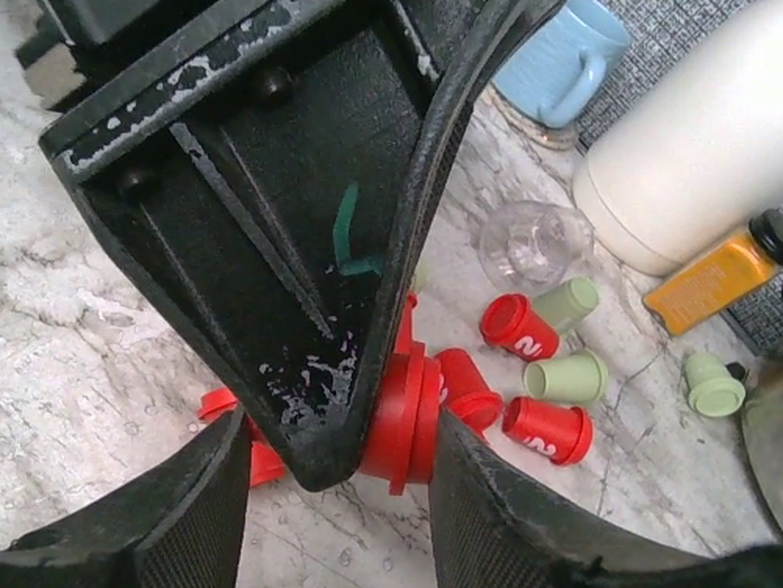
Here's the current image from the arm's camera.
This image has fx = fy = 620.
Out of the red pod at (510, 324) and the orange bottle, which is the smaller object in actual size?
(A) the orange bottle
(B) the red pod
(B) the red pod
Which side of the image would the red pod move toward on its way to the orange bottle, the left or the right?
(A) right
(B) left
(A) right
